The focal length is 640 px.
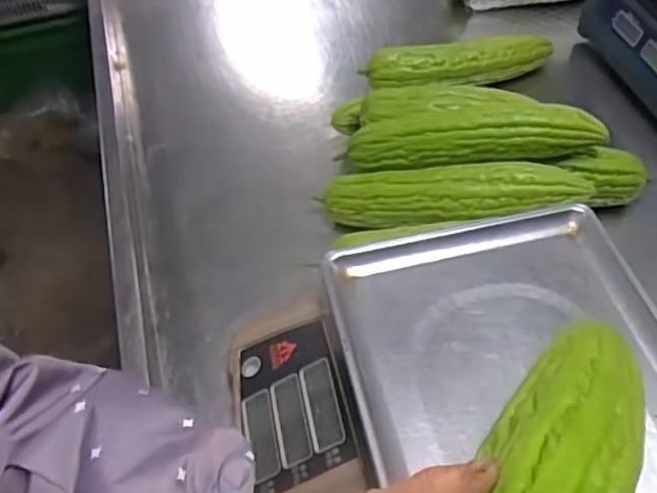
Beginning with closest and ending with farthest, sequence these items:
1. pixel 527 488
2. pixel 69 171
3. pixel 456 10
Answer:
1. pixel 527 488
2. pixel 456 10
3. pixel 69 171

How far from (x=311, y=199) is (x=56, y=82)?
1489mm

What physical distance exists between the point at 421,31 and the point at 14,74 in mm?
1404

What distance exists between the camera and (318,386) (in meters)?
0.518

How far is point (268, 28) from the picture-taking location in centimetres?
146.7

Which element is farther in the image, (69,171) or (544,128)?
(69,171)

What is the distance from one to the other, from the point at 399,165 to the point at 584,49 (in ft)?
1.426

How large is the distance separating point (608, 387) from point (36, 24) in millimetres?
1926

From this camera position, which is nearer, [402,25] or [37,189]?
[402,25]

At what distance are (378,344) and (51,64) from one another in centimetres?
174.1

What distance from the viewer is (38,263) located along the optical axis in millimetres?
1801

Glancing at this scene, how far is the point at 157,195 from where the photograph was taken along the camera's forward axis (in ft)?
2.454

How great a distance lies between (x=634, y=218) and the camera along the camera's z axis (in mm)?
687

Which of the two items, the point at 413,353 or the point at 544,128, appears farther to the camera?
the point at 544,128

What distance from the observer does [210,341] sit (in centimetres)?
62.4

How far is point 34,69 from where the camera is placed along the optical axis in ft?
6.252

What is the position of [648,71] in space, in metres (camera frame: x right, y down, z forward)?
(0.399, -0.219, 0.782)

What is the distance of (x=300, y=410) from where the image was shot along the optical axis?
1.705 feet

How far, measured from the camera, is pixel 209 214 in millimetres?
734

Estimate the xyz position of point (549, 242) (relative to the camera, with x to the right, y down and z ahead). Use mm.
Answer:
(191, -3, 547)

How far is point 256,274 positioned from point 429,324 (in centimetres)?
23.8

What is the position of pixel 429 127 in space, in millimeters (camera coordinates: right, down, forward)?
(103, -121, 647)

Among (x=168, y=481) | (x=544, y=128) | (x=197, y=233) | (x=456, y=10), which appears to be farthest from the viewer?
(x=456, y=10)
